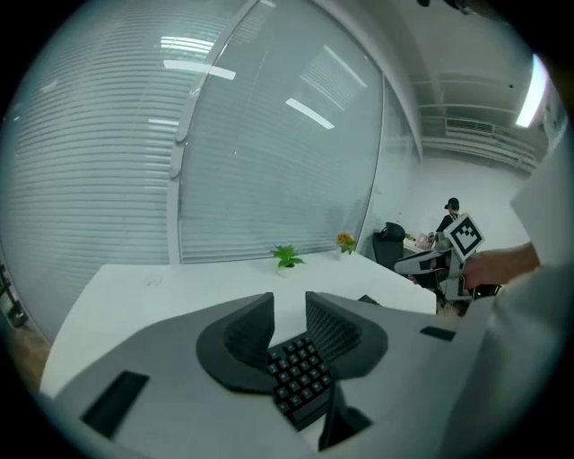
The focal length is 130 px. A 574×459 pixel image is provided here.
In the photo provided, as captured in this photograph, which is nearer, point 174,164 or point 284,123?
point 174,164

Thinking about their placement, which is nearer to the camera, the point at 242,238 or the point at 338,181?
the point at 242,238

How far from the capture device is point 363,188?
85.8 centimetres

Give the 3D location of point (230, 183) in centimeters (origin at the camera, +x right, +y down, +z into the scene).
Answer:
(-18.8, -14.7, 42.3)

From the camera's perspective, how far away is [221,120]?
13.27 inches

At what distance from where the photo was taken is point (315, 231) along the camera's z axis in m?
0.711

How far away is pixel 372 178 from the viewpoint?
2.928 feet

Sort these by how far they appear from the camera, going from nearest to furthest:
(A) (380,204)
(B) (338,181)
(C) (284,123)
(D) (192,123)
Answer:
1. (D) (192,123)
2. (C) (284,123)
3. (B) (338,181)
4. (A) (380,204)

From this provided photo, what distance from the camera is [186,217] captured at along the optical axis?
0.376 m

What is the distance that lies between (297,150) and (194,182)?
403mm

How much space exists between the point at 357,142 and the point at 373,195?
0.448m

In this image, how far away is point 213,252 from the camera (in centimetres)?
45.1

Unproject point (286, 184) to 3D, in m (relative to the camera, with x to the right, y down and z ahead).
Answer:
(-0.001, -0.174, 0.534)

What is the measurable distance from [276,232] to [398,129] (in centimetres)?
164.9

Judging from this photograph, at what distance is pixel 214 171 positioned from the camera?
385mm

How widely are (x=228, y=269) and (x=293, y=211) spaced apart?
1.167 feet

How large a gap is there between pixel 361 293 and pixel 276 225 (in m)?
0.445

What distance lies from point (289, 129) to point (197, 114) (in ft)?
1.077

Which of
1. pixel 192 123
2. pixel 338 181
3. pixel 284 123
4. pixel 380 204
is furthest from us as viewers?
pixel 380 204

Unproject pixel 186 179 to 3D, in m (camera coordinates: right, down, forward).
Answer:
(-0.305, -0.145, 0.346)

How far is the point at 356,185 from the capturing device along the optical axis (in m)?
0.798

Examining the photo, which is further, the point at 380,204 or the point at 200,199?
the point at 380,204

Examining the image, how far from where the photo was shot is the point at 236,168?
416 millimetres
